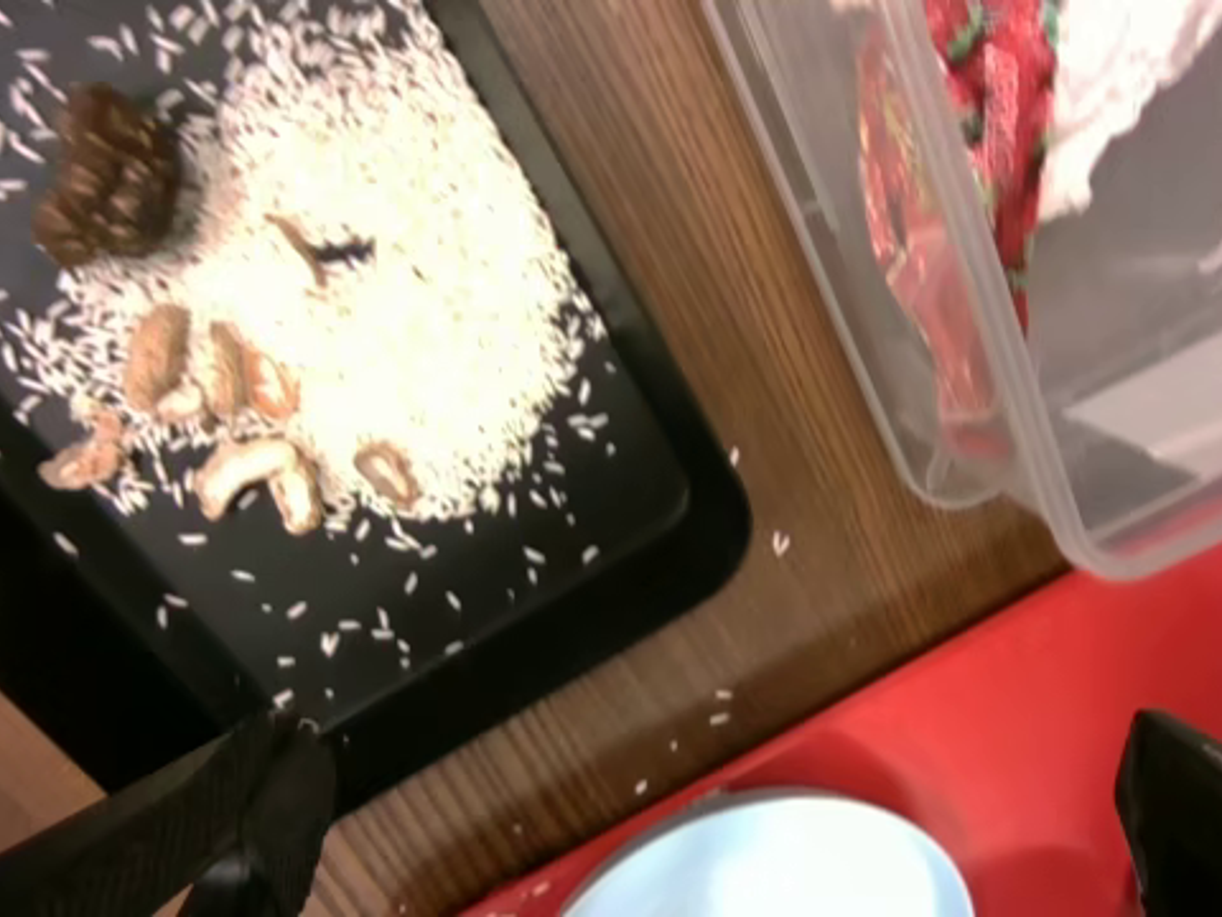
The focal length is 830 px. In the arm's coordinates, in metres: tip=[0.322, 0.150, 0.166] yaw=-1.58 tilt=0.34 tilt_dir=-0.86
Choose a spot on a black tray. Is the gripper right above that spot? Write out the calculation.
Black tray: at (47, 615)
Going straight down, the gripper lands at: (580, 440)
Error right in the picture ≈ -0.151 m
Error up in the picture ≈ -0.041 m
Picture right, in the arm's axes = (cos(yaw), sin(yaw)) = (cos(-1.58), sin(-1.58)) = (-0.009, -1.000)
Picture up, in the arm's axes = (-sin(yaw), cos(yaw)) = (1.000, -0.009)
Move = error right * picture right + error up * picture up = -0.151 * (-0.009, -1.000) + (-0.041) * (1.000, -0.009) = (-0.040, 0.151) m
Goal = tip + move = (0.322, 0.150) + (-0.040, 0.151) = (0.282, 0.301) m
Distance to move = sqrt((-0.040)^2 + 0.151^2) = 0.156 m
Lined up (within 0.02 m)? 0.156 >= 0.02, so no
